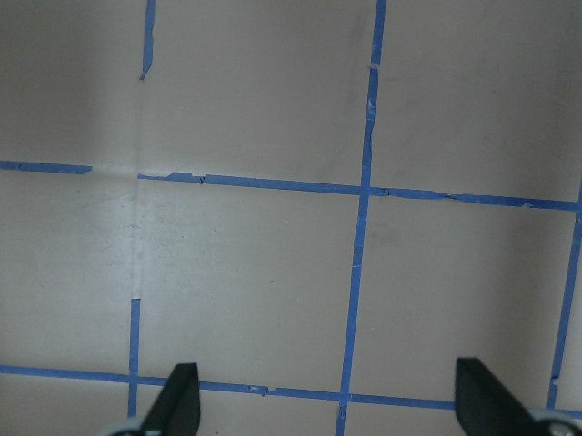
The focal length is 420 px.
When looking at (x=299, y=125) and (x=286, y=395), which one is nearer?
(x=299, y=125)

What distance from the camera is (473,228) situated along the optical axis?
1.531 feet

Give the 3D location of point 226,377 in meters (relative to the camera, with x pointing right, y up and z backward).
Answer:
(-0.077, -0.185, -0.491)

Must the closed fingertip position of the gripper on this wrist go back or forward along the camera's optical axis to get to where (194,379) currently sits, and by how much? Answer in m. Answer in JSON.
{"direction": "back", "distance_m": 0.022}

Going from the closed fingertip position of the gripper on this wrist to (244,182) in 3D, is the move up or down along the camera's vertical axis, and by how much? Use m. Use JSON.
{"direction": "up", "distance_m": 0.097}

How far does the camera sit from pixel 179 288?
48.1cm

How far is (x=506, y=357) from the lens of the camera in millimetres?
481

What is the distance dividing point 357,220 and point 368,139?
0.292 ft

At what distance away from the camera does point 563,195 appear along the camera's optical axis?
1.512 ft

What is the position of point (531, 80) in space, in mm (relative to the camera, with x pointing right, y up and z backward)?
(254, 147, -449)

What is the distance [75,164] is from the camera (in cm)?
46.9

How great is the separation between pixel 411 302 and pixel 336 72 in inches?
10.55

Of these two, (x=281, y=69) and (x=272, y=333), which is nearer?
(x=281, y=69)

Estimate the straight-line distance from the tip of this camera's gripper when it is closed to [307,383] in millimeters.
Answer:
356

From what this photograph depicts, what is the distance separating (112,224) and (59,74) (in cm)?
17.3

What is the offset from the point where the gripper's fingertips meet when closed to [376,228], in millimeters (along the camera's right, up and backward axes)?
(81, 46, -309)

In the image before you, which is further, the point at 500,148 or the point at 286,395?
the point at 286,395

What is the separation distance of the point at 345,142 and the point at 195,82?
0.17 metres

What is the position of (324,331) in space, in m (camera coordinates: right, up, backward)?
(0.036, -0.129, -0.483)

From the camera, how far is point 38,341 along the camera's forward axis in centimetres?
49.1

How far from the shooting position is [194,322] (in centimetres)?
48.5

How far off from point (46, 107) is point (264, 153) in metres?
0.24

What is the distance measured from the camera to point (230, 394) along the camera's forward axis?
49.3 centimetres

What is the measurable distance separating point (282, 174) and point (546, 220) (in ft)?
0.97

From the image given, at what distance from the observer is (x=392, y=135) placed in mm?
458
